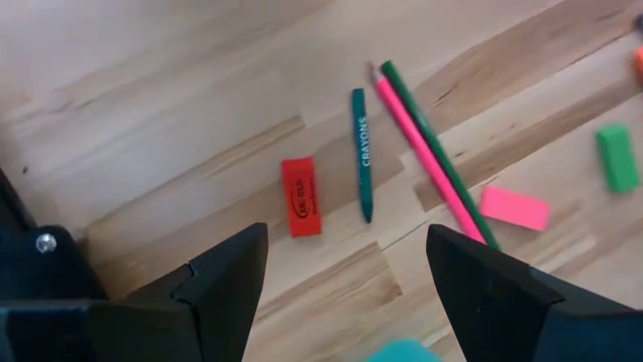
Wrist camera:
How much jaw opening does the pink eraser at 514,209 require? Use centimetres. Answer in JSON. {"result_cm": 2.4}
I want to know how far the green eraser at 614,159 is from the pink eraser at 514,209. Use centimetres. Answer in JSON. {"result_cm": 8.6}
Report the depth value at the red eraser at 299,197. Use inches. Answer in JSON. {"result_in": 8.4}
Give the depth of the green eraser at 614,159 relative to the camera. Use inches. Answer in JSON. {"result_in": 9.5}
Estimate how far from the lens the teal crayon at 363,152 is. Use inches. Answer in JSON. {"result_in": 8.5}
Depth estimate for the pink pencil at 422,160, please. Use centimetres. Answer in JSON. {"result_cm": 22.6}
